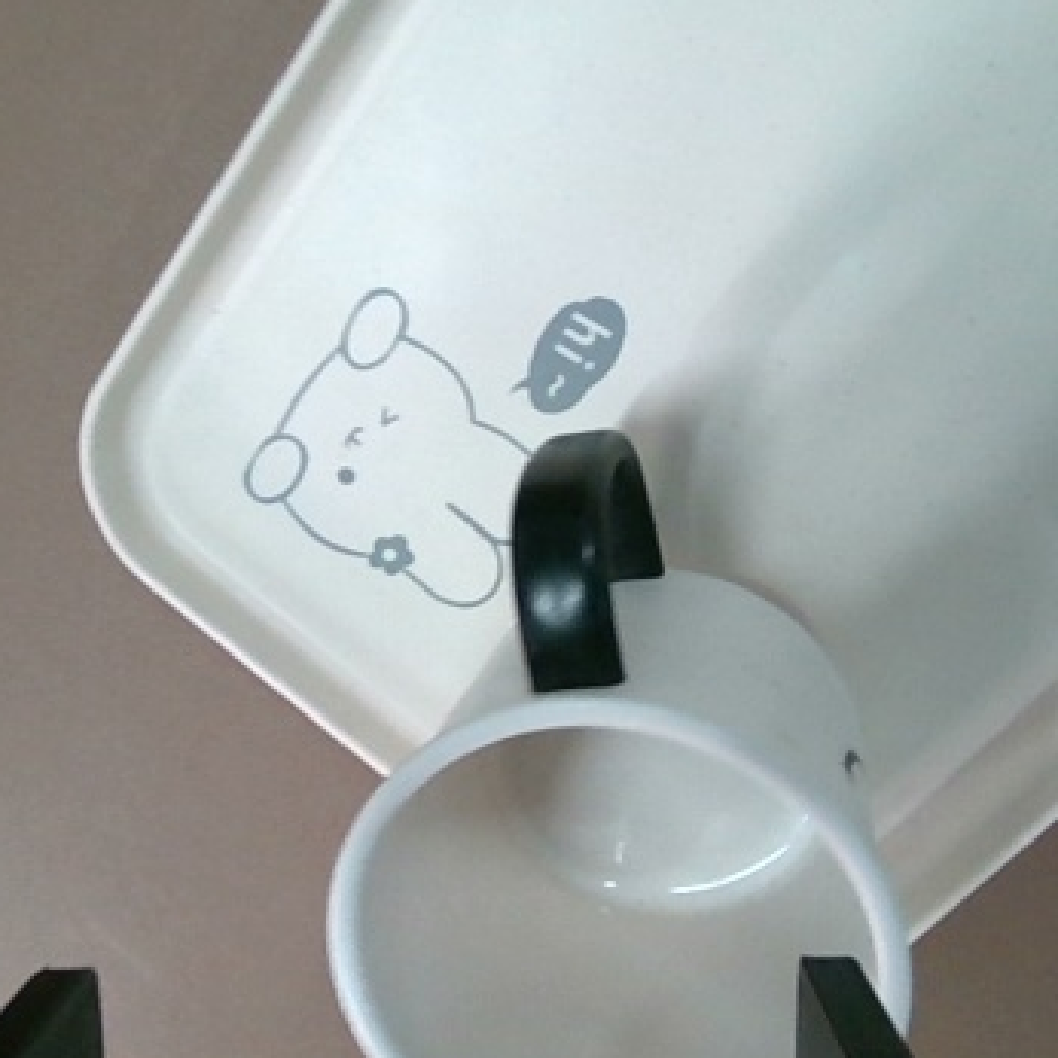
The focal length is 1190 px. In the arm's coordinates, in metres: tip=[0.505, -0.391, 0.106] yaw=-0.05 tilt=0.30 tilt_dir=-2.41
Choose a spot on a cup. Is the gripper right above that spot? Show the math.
Cup: at (614, 992)
Spot straight below the gripper: (592, 669)
Error right in the picture ≈ 0.013 m
Error up in the picture ≈ -0.050 m
Picture right, in the arm's axes = (cos(yaw), sin(yaw)) = (cos(-0.05), sin(-0.05)) = (0.999, -0.050)
Picture up, in the arm's axes = (-sin(yaw), cos(yaw)) = (0.050, 0.999)
Move = error right × picture right + error up × picture up = 0.013 × (0.999, -0.050) + (-0.050) × (0.050, 0.999) = (0.010, -0.051) m
New position = tip + move = (0.505, -0.391) + (0.010, -0.051) = (0.515, -0.442) m
Length of the move = √(0.010² + (-0.051)²) = 0.052 m
Lined up (within 0.02 m)? 0.052 ≥ 0.02, so no
